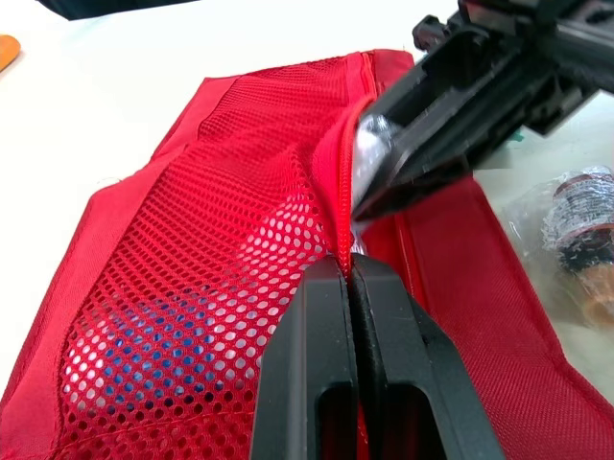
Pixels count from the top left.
**Camera-to-point at (134, 211) range?**
About 15.8 centimeters

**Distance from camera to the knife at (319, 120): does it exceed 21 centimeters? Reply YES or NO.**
Not in frame

**At which pixel can you see the pouch, and how far away, in cm?**
(193, 241), 14.0 centimeters

